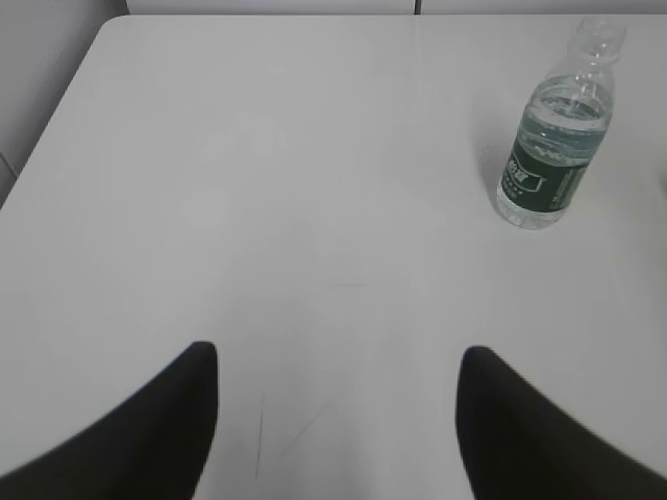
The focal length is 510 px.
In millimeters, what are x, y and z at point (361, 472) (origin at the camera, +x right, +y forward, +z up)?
(17, 317, -147)

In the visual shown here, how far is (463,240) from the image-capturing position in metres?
0.431

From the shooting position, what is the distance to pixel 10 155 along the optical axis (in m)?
0.517

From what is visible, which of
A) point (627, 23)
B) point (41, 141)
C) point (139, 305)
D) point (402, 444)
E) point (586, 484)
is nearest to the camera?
point (586, 484)

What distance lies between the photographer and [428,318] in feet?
1.259

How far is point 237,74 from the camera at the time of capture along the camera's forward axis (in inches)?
23.30

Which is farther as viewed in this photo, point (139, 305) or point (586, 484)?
point (139, 305)

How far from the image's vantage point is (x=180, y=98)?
0.563m

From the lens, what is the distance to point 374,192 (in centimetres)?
46.8

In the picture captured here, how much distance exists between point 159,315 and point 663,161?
0.470m

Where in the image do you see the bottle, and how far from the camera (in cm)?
(553,140), 37.5 cm

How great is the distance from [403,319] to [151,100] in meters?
0.372

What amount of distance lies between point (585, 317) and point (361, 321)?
0.544ft

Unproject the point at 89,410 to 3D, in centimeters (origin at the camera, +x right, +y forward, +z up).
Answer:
(-16.2, 34.4, -11.8)

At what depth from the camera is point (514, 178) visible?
1.363 feet

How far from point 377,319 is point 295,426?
9.8 centimetres

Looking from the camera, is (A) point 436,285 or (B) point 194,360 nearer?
(B) point 194,360

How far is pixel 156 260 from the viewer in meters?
0.422
